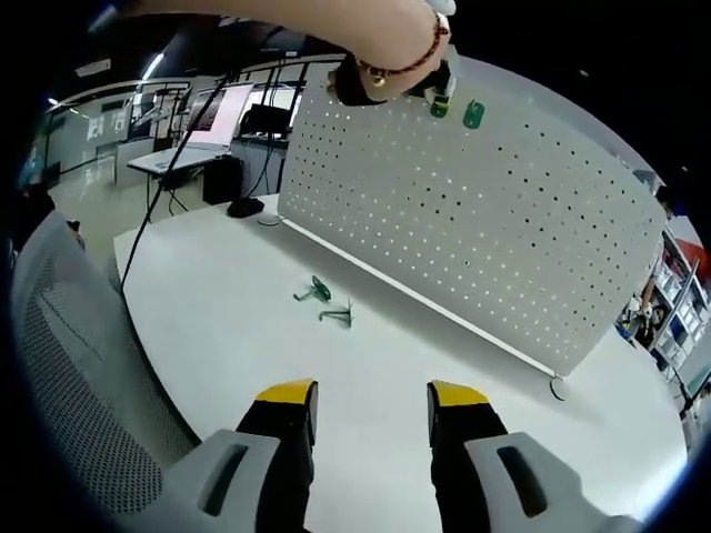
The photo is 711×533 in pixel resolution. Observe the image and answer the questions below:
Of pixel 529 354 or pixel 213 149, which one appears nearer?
pixel 529 354

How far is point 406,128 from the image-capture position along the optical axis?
312 mm

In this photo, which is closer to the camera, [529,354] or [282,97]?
[529,354]

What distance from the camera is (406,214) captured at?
365 mm

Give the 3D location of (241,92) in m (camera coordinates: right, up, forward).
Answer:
(-0.389, 0.548, 0.479)

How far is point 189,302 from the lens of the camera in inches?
9.45

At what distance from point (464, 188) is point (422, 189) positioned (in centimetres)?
6.5

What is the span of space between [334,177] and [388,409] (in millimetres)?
380

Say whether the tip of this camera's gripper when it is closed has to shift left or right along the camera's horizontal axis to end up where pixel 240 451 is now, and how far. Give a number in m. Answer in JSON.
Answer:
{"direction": "left", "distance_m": 0.050}

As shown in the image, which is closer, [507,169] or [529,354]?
[507,169]

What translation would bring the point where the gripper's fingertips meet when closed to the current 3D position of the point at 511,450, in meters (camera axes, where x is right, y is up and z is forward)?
(0.032, 0.001, -0.082)

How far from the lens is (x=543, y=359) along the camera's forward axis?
0.312m

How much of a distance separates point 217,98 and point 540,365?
3.708ft

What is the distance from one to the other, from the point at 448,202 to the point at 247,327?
32.1 cm

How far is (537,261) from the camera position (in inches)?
11.04

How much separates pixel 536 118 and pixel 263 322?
456mm

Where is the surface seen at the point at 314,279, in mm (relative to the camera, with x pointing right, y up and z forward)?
(-80, -11, 339)

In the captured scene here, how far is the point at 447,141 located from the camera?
0.954ft

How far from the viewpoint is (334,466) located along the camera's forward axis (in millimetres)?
148

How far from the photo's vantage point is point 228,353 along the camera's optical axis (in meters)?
0.209

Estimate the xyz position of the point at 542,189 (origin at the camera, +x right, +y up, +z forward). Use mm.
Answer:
(240, 114, 244)

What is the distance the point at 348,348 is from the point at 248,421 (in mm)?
213

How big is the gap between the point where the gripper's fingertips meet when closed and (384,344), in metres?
0.171

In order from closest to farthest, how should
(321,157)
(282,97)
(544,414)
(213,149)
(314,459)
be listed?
(314,459)
(544,414)
(321,157)
(213,149)
(282,97)

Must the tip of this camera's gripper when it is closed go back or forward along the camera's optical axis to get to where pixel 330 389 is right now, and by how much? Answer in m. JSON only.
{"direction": "forward", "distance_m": 0.090}

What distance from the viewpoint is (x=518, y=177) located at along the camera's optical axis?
25.8 cm

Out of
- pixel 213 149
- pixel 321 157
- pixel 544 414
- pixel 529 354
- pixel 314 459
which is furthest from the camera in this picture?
pixel 213 149
